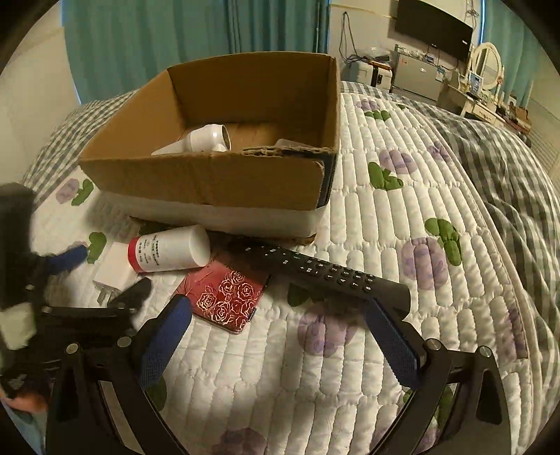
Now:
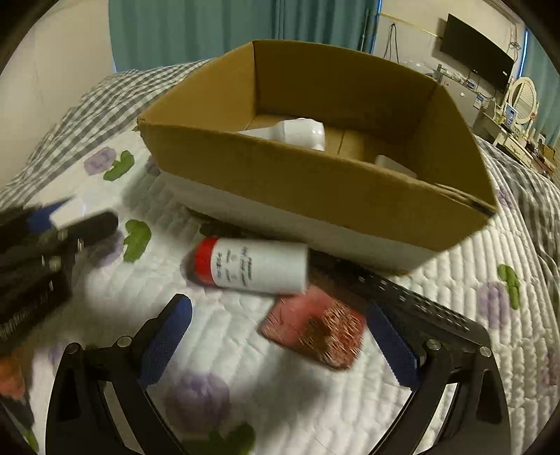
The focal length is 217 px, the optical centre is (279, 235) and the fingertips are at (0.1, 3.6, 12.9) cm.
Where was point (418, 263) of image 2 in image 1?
[306, 228]
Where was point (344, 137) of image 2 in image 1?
[258, 130]
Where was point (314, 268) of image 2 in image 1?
[217, 247]
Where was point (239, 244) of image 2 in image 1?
[153, 234]
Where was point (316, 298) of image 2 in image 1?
[217, 270]
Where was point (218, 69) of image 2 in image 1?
[141, 101]
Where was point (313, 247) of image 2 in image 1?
[212, 229]
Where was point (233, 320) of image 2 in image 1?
[155, 294]
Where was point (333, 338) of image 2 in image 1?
[225, 302]
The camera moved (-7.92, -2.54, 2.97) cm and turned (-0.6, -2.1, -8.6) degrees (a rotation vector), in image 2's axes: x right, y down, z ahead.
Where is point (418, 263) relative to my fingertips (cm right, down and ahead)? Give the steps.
Same point in image 1: (306, 228)
Lens distortion: too large to triangulate
Depth: about 13.5 cm
Right of the camera: about 10.2 cm
Down from the camera: about 2.1 cm
Offset = (right, down, depth) - fingertips = (10.2, 2.1, 13.5) - (0.1, 3.6, 12.9) = (10.1, -1.5, 0.6) cm
Between the fingers? no
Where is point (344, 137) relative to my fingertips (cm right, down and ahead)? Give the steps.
Same point in image 1: (258, 130)
Lens distortion: too large to triangulate
Depth: about 23.9 cm
Right of the camera: about 8.0 cm
Down from the camera: about -12.1 cm
Offset = (right, down, depth) - fingertips = (8.0, -12.1, 23.9) - (0.1, 3.6, 12.9) = (7.9, -15.7, 11.0) cm
Between the fingers? no
